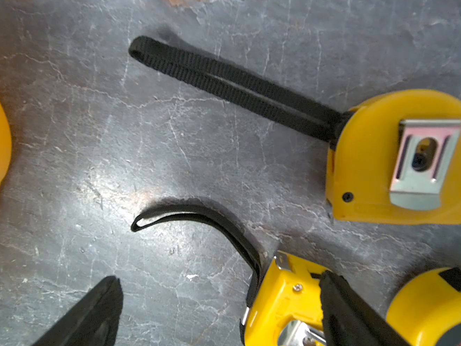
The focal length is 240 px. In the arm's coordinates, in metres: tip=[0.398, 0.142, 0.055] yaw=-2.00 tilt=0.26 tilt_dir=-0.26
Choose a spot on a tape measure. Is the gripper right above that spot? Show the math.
Tape measure: pixel (408, 148)
Going straight down, the gripper lands at: (223, 235)
Gap right in the image: about 0.074 m
Gap up in the image: about 0.056 m
Image right, in the arm's axes = (cos(yaw), sin(yaw)) = (cos(-2.00), sin(-2.00)) = (-0.416, -0.909)
Image up, in the arm's axes = (-sin(yaw), cos(yaw)) = (0.909, -0.416)
Move = gap right * image right + gap up * image up = 0.074 * (-0.416, -0.909) + 0.056 * (0.909, -0.416) = (0.020, -0.091) m
Target = tip + move = (0.398, 0.142) + (0.020, -0.091) = (0.418, 0.051) m
Distance to move = sqrt(0.020^2 + (-0.091)^2) = 0.093 m
Lined up (within 0.02 m)? 0.093 >= 0.02, so no
